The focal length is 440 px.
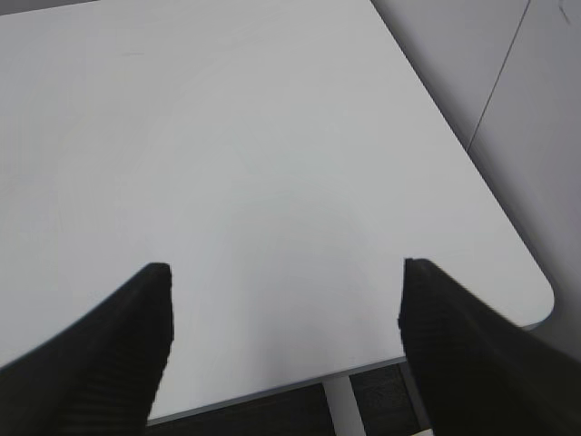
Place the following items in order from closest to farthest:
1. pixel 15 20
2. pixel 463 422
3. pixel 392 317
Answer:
1. pixel 463 422
2. pixel 392 317
3. pixel 15 20

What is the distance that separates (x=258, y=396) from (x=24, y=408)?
0.897ft

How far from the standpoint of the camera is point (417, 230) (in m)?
0.389

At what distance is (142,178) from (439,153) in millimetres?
291

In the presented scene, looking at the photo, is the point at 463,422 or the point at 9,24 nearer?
the point at 463,422

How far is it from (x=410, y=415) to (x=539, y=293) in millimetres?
764

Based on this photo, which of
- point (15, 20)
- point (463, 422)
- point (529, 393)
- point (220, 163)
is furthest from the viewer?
point (15, 20)

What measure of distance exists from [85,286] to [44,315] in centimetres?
3.5

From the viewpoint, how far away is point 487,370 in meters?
0.075

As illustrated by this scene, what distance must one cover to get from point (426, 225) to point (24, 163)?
1.285ft

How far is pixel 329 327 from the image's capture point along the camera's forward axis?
0.339 meters

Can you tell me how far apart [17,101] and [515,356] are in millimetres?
564

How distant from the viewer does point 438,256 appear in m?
0.372

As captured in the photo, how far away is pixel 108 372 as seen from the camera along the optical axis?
0.268 ft

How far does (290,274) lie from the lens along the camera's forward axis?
14.43 inches

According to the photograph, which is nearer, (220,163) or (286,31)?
(220,163)

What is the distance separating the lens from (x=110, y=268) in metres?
0.374

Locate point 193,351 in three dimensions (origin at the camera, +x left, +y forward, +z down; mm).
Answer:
(73, 331, 111)

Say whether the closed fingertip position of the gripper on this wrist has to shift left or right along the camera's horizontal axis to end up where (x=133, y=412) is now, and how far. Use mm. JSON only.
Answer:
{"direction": "left", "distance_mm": 32}

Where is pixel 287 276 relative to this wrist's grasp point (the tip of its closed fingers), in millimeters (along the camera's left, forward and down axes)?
(3, 244, 36)

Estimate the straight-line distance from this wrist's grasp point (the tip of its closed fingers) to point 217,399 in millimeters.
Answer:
226

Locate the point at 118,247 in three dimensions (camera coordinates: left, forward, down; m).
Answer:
(0.150, 0.386, 0.040)

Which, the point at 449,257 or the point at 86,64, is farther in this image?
the point at 86,64

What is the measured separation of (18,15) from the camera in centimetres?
60.2

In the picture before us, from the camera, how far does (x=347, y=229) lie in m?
0.391

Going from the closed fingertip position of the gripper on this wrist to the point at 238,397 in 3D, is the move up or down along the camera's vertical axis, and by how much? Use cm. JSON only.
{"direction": "down", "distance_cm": 11.1}

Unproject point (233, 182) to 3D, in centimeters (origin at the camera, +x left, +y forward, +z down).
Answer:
(5.6, 42.5, -1.9)
